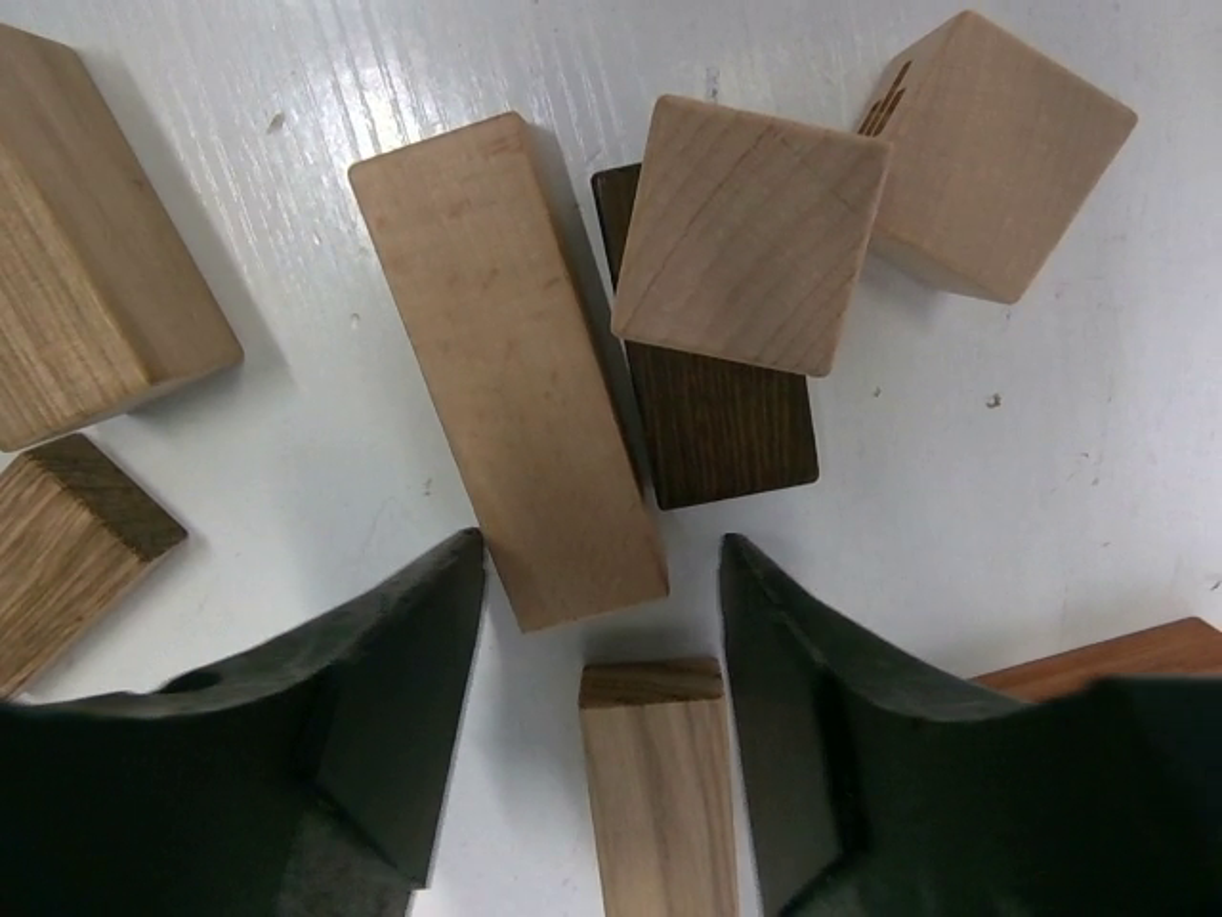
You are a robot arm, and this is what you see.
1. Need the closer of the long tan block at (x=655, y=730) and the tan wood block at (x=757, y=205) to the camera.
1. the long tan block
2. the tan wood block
2
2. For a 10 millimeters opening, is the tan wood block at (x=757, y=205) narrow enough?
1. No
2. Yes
1
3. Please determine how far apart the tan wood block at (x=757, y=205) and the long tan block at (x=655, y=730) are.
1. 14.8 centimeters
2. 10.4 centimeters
2
